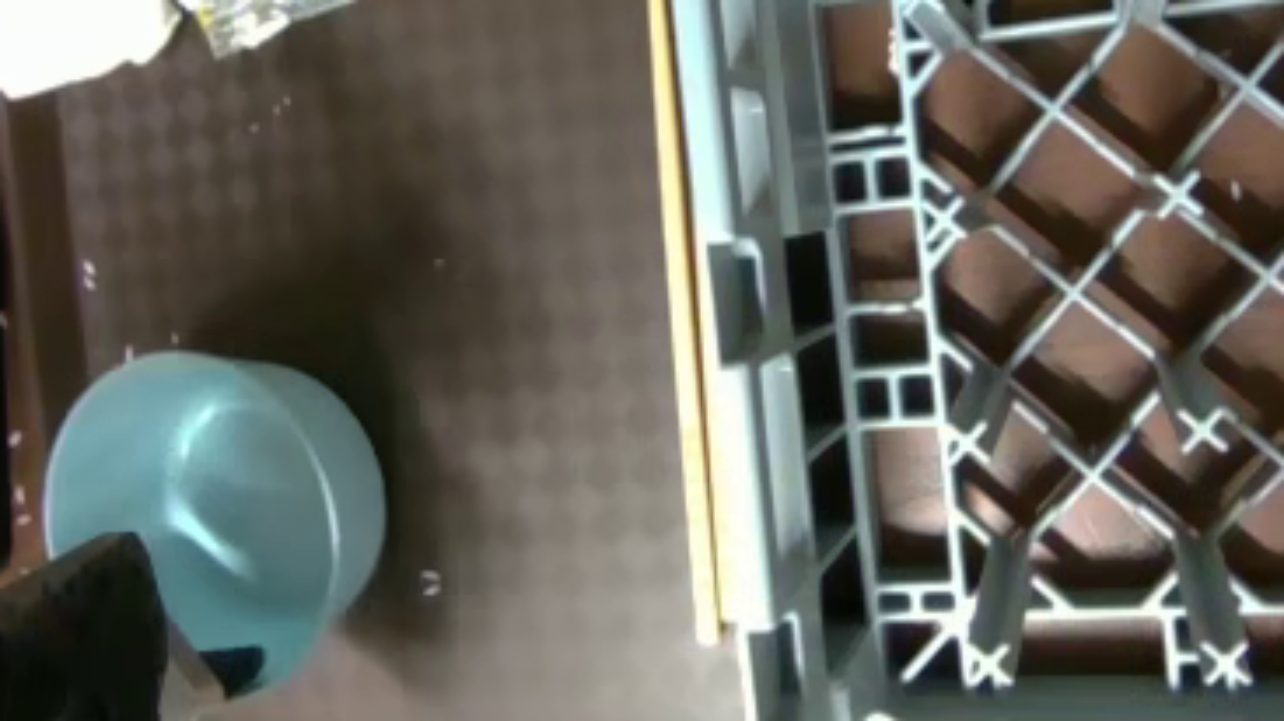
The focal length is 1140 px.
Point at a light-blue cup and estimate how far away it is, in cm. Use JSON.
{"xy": [215, 456], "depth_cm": 41.6}
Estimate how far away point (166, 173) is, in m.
0.433
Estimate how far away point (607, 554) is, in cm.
39.0
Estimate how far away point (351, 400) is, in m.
0.415
